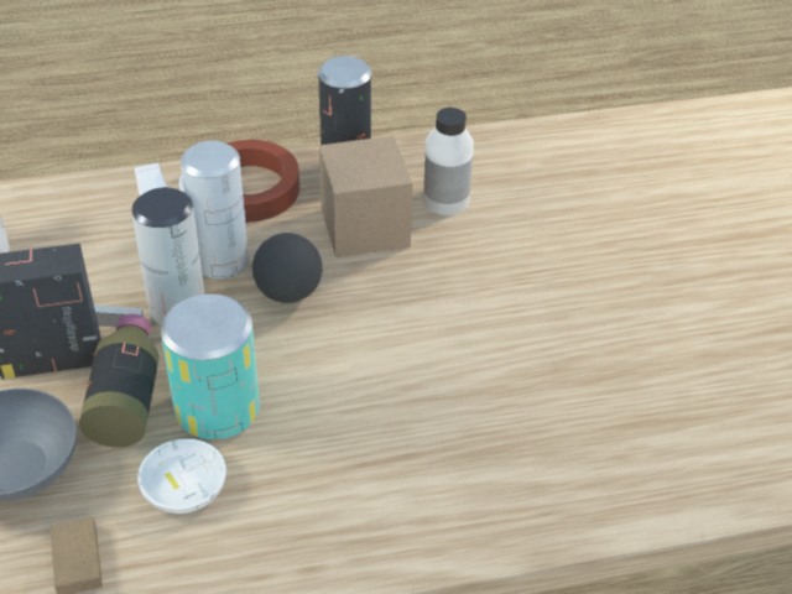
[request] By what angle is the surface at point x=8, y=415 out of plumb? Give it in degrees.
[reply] 46
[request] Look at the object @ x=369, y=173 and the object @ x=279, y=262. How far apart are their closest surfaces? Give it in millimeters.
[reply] 33
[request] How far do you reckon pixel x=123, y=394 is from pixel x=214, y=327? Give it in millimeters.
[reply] 100
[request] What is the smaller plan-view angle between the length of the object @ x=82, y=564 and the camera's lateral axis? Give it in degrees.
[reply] 75
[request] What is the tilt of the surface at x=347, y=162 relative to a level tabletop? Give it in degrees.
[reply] 0
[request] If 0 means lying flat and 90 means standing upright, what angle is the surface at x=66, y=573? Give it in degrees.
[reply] 0
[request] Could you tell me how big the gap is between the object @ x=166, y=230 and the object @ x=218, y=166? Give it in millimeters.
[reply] 23
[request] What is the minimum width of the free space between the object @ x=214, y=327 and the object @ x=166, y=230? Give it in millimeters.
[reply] 66
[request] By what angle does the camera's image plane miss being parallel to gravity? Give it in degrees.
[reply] 45
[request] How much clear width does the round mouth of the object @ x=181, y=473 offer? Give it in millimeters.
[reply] 67
